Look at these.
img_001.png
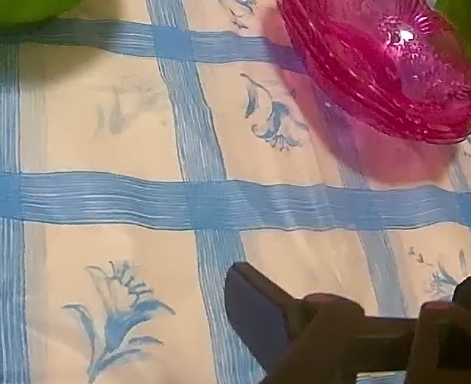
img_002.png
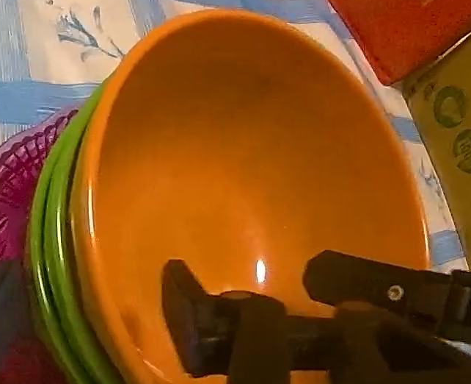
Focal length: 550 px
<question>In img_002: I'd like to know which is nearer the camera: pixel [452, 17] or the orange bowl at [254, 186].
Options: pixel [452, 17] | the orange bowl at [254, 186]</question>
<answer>the orange bowl at [254, 186]</answer>
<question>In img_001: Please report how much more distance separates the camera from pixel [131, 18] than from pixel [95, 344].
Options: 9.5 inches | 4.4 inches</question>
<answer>4.4 inches</answer>
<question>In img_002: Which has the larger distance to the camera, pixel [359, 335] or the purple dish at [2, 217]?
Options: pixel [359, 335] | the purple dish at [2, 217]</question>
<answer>the purple dish at [2, 217]</answer>
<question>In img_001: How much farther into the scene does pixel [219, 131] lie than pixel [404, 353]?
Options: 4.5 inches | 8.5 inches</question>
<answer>8.5 inches</answer>
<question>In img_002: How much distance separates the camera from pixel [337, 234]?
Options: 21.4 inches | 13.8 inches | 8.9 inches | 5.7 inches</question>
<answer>8.9 inches</answer>
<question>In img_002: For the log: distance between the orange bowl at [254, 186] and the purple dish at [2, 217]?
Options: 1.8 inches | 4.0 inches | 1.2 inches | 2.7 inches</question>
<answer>4.0 inches</answer>
